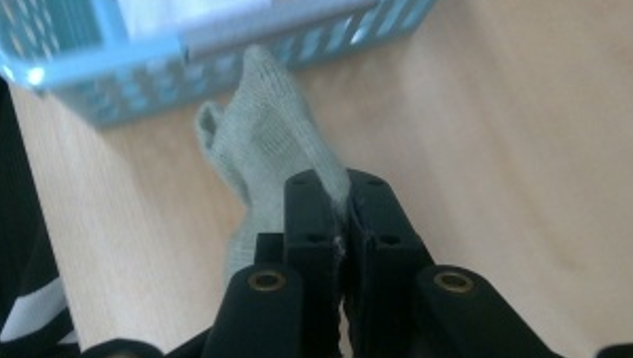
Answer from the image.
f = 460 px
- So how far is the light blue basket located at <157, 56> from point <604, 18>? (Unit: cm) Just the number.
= 27.9
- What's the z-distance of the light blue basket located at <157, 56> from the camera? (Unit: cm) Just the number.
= 16.5
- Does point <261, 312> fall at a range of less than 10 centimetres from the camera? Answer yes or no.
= yes
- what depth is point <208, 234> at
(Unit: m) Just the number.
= 0.232
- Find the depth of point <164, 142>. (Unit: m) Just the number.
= 0.240
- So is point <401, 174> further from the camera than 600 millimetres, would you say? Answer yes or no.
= no
